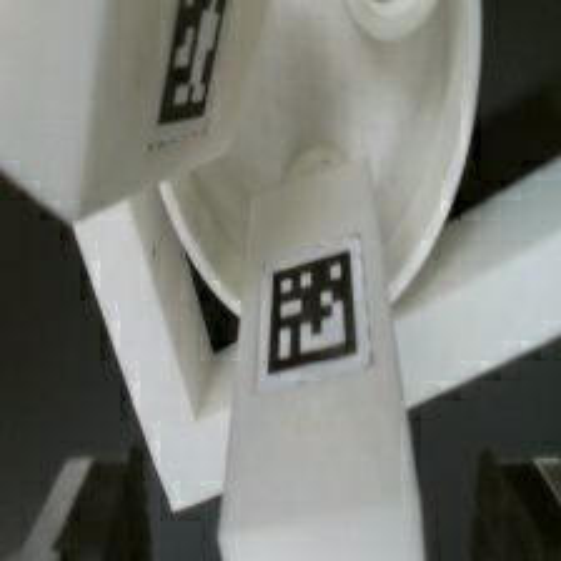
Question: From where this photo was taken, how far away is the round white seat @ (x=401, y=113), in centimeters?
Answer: Approximately 13.7 centimeters.

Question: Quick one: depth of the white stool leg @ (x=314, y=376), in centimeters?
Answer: Approximately 8.2 centimeters.

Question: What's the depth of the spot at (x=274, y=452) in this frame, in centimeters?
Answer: Approximately 7.6 centimeters.

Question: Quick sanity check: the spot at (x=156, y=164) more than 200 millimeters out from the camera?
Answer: No.

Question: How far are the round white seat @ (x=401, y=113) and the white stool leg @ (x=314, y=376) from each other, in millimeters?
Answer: Approximately 78 millimeters.

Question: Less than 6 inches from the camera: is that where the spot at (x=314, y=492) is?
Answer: Yes.

